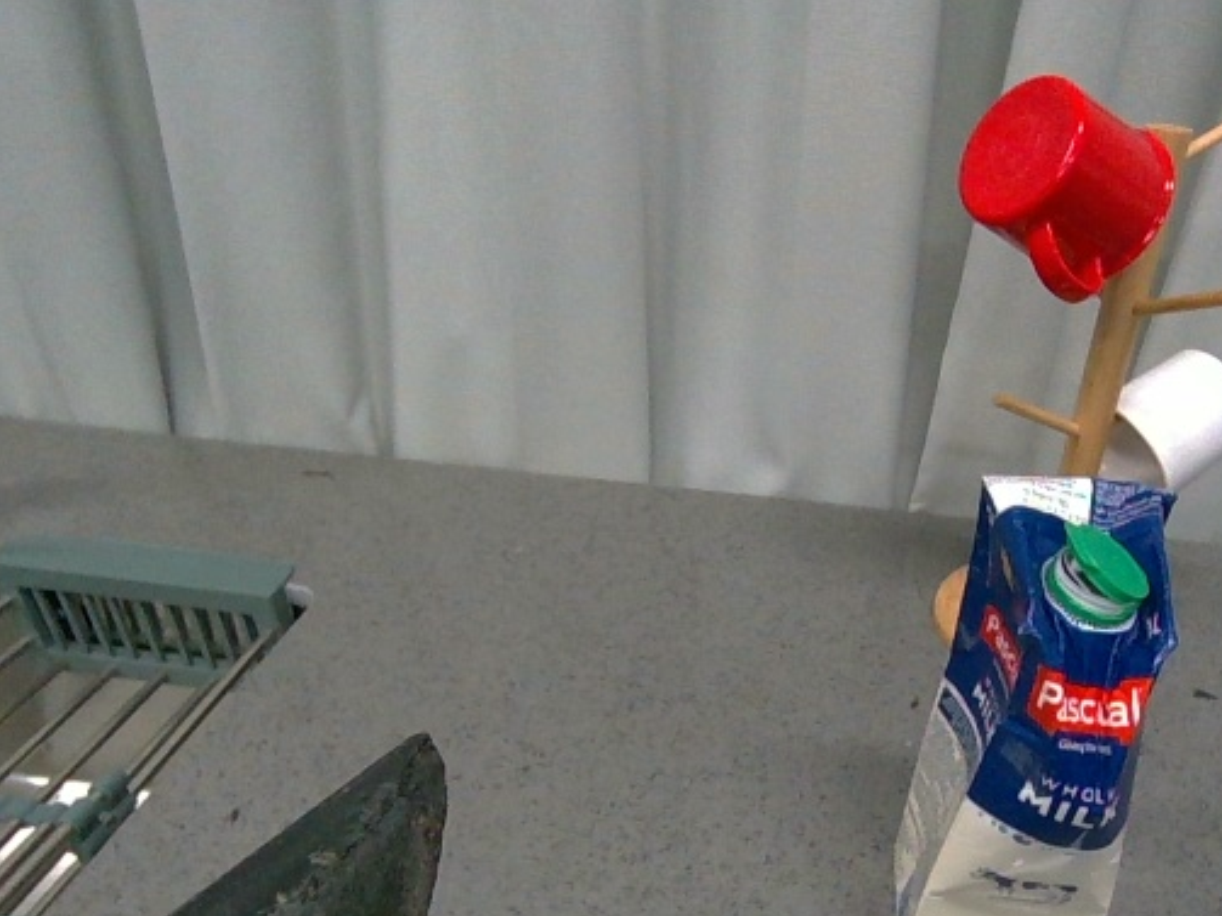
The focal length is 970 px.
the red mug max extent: 91 millimeters
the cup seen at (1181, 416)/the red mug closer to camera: the red mug
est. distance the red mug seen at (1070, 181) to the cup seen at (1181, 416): 168 millimeters
